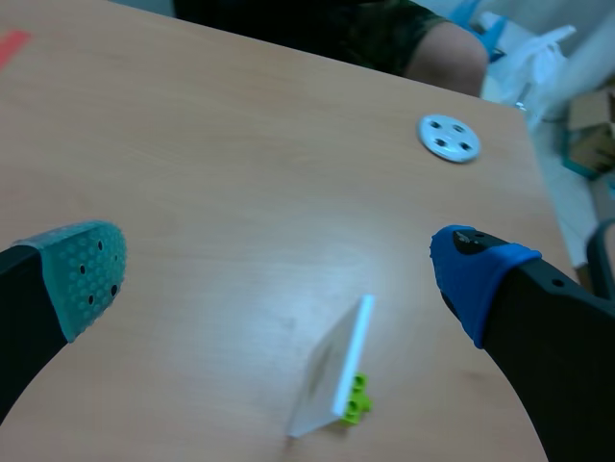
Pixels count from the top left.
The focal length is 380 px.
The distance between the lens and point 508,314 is 3 in.
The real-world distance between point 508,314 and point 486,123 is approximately 18 in.
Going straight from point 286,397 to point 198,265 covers 5 in.
